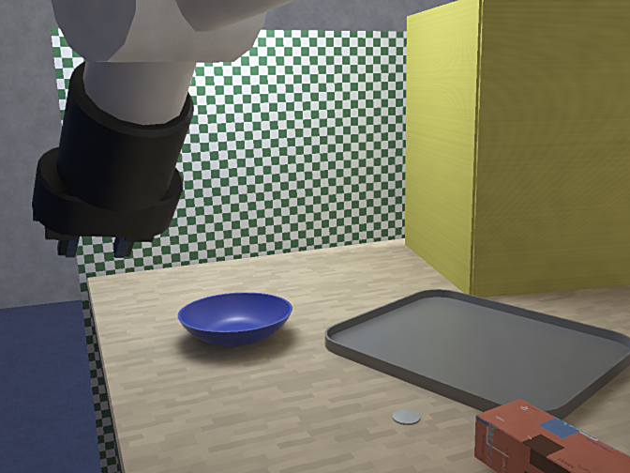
I want the one farther from the camera, the tray at (484, 350) or the spot at (11, 440). -> The spot at (11, 440).
What depth would a depth sensor at the camera report for the spot at (495, 396)? Answer in centimeters. -> 59.6 centimeters.
Guess how far the bowl at (235, 317) is from the lens. Answer in centimeters. -> 80.0 centimeters.
the depth at the coin at (406, 417)? Answer in centimeters. -> 56.6 centimeters.
